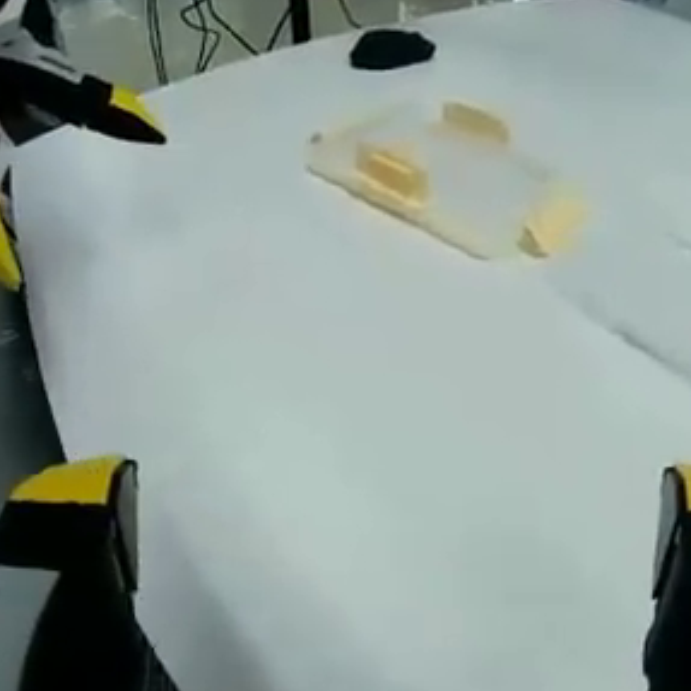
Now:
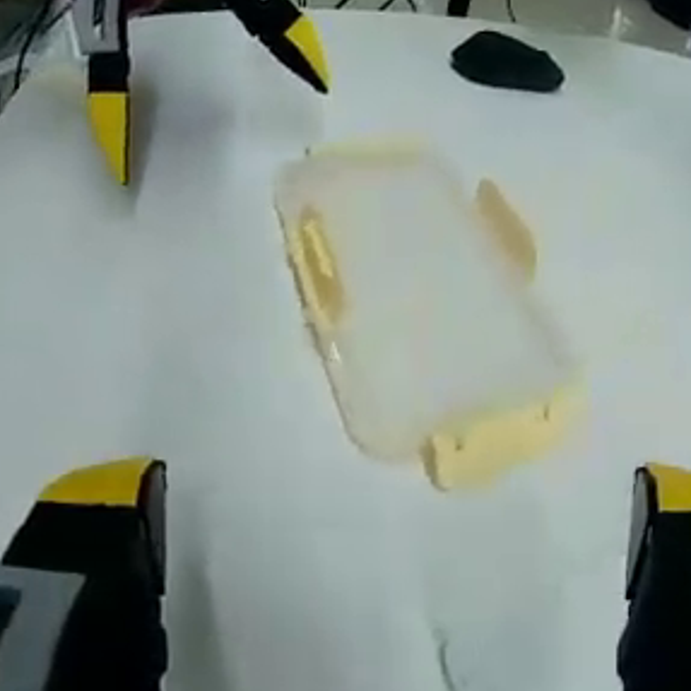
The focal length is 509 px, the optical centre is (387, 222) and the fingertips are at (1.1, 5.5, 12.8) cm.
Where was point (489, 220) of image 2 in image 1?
[461, 125]
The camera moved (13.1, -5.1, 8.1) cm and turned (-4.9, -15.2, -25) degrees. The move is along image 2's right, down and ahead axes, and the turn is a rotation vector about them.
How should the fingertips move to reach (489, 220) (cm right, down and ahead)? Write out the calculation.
In image 1: (461, 125)
Lens distortion: small
Without the rotation = (461, 125) rotated by (4.9, 15.2, 25) degrees = (656, 146)
Parallax in x = 656 − 489 = 167 px
Pixels from centre = 656 − 387 = 269 px
Depth = (focal length × move right − pixels from centre × move ahead) ÷ parallax = (509 × 13.1 − 269 × 8.1) ÷ 167 = (6667.9 − 2178.9) ÷ 167 = 4489 ÷ 167 = 26.9 cm
Right of the camera = (x − centre x) × depth ÷ focal length = (489 − 387) × 26.9 ÷ 509 = 5.4 cm
Down from the camera = (y − centre y) × depth ÷ focal length = (220 − 222) × 26.9 ÷ 509 = -0.1 cm
From the fingertips = (right, down, depth) − fingertips = (5.4, -0.1, 26.9) − (1.1, 5.5, 12.8) = (4.3, -5.6, 14.1) cm
Between the fingers? no
